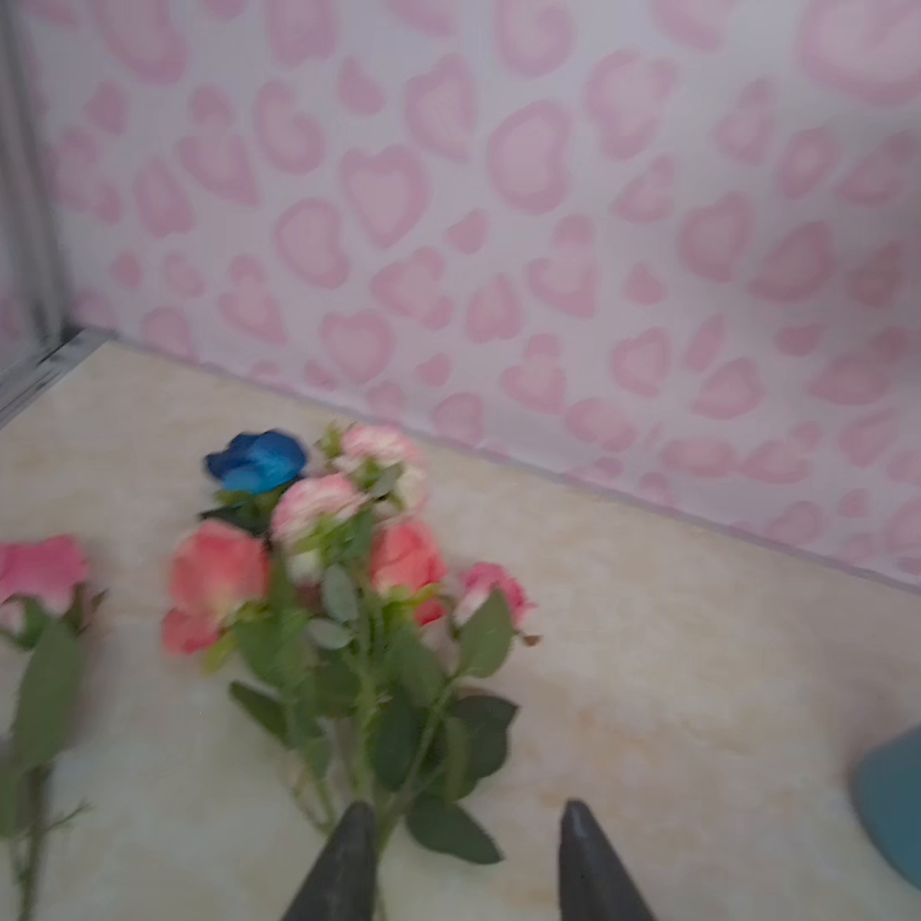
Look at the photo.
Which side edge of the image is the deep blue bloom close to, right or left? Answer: Left
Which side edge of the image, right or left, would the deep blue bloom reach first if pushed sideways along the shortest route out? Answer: Left
